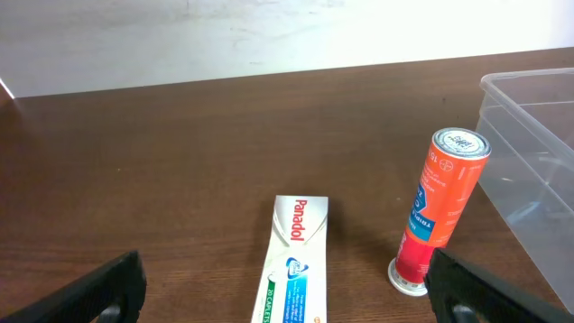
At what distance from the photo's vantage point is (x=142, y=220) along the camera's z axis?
312 millimetres

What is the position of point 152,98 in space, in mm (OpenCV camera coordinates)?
(-250, -117, 547)

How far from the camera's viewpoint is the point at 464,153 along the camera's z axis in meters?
0.144

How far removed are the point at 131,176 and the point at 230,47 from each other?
313mm

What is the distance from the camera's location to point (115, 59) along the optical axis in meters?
0.566

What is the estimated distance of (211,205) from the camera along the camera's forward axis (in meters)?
0.321

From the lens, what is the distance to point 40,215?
33.2cm

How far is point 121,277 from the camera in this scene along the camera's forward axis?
8.2 cm

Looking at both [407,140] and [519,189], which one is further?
[407,140]

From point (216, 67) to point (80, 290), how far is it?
1.852ft

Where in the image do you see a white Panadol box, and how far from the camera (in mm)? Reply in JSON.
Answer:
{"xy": [295, 261], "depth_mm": 226}

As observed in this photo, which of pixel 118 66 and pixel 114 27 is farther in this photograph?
pixel 118 66

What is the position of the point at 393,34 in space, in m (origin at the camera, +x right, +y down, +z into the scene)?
(0.200, -0.239, 0.549)

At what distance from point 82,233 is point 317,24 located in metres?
0.482

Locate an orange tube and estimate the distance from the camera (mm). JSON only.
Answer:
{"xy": [441, 211], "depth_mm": 168}

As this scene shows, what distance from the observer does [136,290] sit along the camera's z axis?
0.091 metres

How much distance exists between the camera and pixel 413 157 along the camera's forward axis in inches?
13.94

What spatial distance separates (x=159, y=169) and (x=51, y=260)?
0.144 metres

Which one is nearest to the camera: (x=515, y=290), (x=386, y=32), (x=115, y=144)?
(x=515, y=290)
